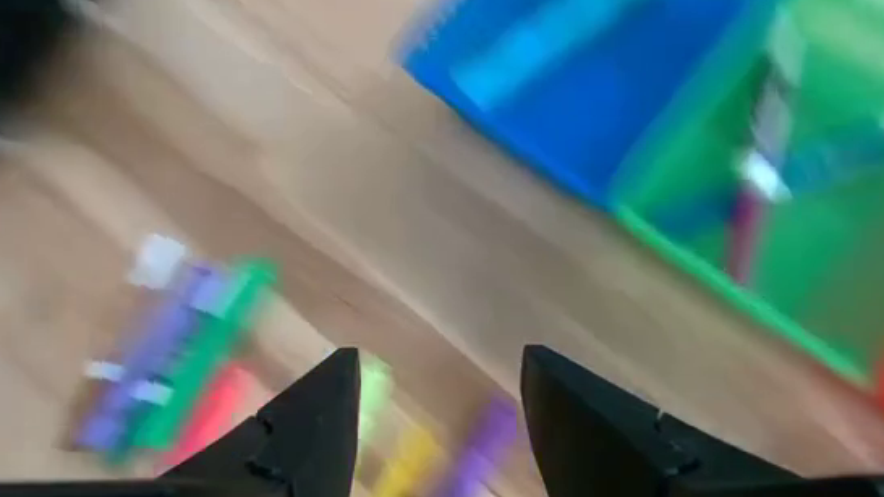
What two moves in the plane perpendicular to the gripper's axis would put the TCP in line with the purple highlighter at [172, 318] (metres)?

left by 0.137 meters and down by 0.069 meters

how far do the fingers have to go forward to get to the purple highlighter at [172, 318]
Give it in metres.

0.174 meters

